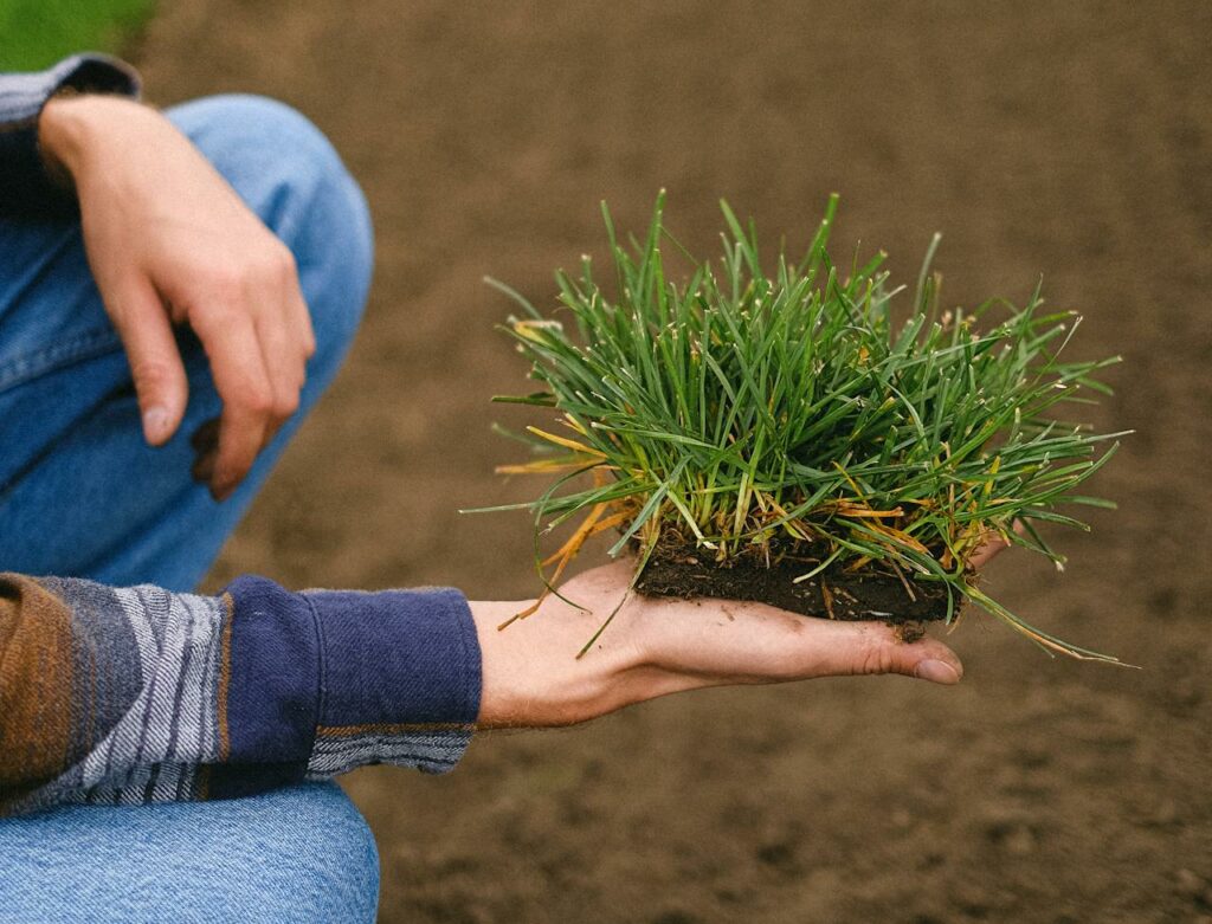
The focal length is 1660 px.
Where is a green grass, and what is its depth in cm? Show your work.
Position in the image: (805, 412)
Opposite edges: (500, 398), (1110, 456)
Apparent span = √((1110 − 500)² + (456 − 398)²) = 613 px
Actual span ≈ 20.0 cm
Depth = focal length × actual span / apparent span = 1660 × 20.0 / 613 = 54.2 cm
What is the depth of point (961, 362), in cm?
53.5
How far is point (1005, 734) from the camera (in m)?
0.694
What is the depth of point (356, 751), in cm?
52.5
